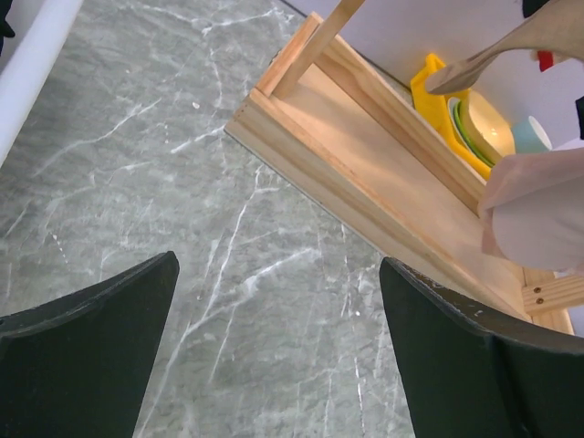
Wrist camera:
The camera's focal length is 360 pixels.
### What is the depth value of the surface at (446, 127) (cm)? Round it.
56

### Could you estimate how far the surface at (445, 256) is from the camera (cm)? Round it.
40

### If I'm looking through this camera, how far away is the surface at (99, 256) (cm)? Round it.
24

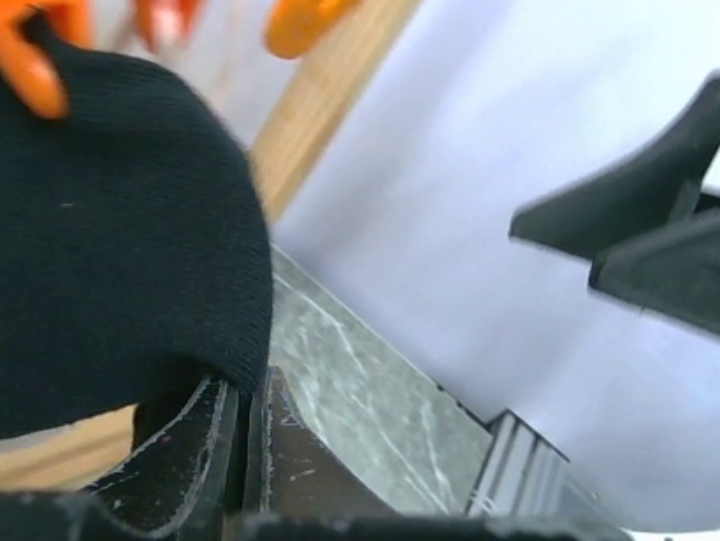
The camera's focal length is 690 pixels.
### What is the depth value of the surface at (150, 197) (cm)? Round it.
13

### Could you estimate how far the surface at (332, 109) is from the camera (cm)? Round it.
47

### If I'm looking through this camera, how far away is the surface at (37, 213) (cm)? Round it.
13

